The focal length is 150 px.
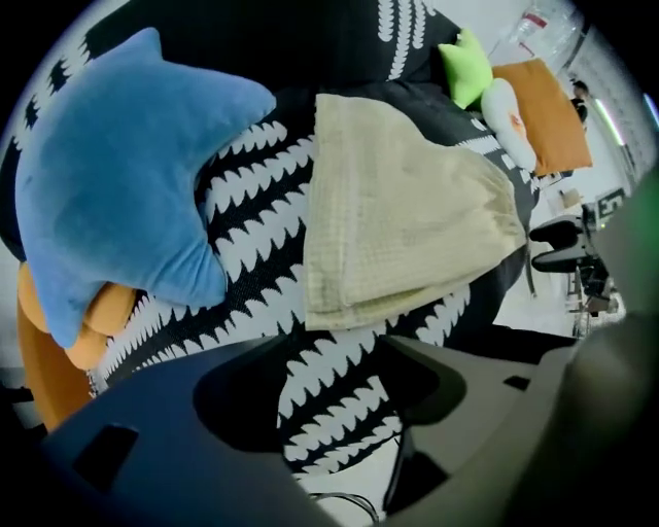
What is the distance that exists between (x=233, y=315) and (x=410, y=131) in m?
0.303

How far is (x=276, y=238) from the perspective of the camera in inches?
5.81

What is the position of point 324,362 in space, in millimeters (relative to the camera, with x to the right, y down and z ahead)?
(-6, 97, 134)

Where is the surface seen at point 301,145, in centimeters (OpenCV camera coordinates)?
(-3.9, -14.9, 16.8)

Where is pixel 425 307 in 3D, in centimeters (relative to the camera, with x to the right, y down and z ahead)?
(10.4, 5.0, 15.3)

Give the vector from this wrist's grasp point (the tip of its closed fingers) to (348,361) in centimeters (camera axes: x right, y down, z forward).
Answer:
(0.9, 4.4, 2.6)

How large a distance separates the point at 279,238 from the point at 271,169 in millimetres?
87

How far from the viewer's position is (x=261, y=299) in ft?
0.449

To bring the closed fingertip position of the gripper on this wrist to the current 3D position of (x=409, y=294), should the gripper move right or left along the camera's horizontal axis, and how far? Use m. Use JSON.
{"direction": "right", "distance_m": 0.069}

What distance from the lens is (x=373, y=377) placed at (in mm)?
136

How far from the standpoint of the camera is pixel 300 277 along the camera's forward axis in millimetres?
145

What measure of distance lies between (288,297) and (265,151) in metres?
0.177

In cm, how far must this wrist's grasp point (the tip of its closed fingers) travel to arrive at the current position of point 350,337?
3.7

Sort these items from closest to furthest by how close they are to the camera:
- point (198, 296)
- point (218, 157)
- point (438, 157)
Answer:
1. point (198, 296)
2. point (218, 157)
3. point (438, 157)

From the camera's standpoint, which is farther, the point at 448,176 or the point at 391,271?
the point at 448,176

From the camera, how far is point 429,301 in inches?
5.81

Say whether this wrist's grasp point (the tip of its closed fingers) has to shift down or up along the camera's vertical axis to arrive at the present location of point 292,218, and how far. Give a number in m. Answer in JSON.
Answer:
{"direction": "up", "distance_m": 0.098}

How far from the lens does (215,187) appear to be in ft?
0.466

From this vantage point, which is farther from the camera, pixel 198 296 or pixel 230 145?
pixel 230 145

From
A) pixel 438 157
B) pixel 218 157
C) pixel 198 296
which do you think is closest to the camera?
pixel 198 296

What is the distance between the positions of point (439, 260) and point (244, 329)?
210 millimetres

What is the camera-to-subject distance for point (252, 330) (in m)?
0.131

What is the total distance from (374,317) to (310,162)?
0.185 meters

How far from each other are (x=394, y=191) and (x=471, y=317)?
19.4cm

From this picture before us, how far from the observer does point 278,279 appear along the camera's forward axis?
142 millimetres

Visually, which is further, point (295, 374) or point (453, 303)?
point (453, 303)

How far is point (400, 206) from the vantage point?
14.4 cm
